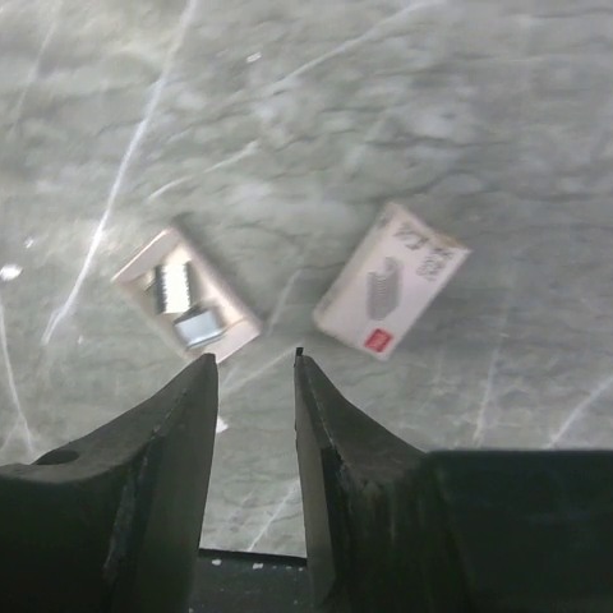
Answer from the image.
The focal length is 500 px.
> Sideways distance, fingertips to the white staple-box sleeve at pixel x=391, y=298? No need to be exact. Tell me briefly.
Should be 0.05 meters to the right.
> In the approach direction, what's the distance between the fingertips and the white staple-box sleeve at pixel x=391, y=298? No need to be exact. Tell me briefly.
0.04 meters forward.
